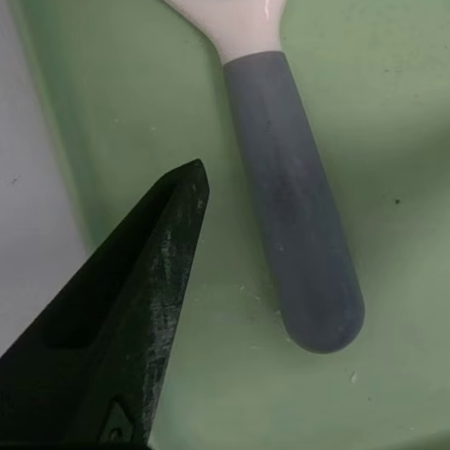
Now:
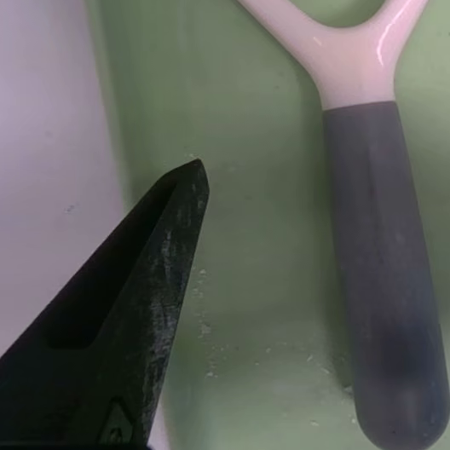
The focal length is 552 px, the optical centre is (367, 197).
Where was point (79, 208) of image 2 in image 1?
[21, 178]
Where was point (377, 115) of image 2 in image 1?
[267, 61]
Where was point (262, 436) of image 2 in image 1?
[209, 364]
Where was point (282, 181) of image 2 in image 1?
[198, 134]
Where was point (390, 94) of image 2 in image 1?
[277, 44]
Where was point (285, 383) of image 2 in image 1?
[223, 313]
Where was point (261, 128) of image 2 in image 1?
[174, 90]
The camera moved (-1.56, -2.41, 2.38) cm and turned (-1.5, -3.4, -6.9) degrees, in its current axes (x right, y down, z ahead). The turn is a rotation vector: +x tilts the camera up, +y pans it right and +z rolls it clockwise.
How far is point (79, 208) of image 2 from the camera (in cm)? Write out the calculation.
Match in image 1: (21, 178)
Lens distortion: small
Without the rotation = (21, 178) rotated by (1.5, 3.4, 6.9) degrees = (70, 126)
Parallax in y = 126 - 208 = -82 px
Pixels from centre = 126 - 197 = -71 px
Depth = (focal length * move down - pixels from centre * move ahead) / parallax = (552 * (-2.41) - (-71) * 2.38) / (-82) = (-1330.32 - (-168.98)) / (-82) = -1161.34 / (-82) = 14.2 cm
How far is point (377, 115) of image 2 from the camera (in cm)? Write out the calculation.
Match in image 1: (267, 61)
Lens distortion: small
Without the rotation = (267, 61) rotated by (1.5, 3.4, 6.9) degrees = (318, 38)
Parallax in y = 38 - 115 = -77 px
Pixels from centre = 38 - 197 = -159 px
Depth = (focal length * move down - pixels from centre * move ahead) / parallax = (552 * (-2.41) - (-159) * 2.38) / (-77) = (-1330.32 - (-378.42)) / (-77) = -951.9 / (-77) = 12.4 cm
